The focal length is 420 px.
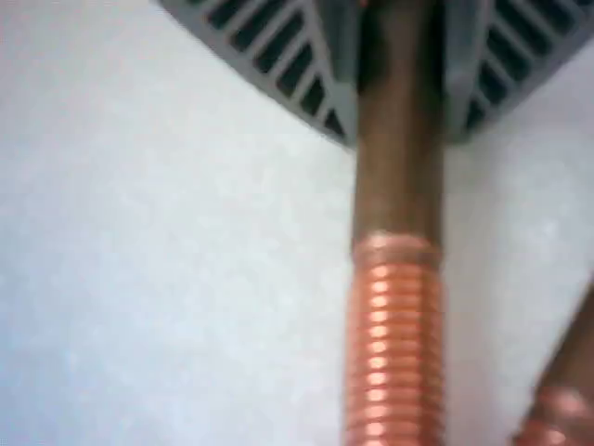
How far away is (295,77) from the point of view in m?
0.09

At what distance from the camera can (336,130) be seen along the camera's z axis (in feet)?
0.33

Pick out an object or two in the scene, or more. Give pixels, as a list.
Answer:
- copper bolt (394, 232)
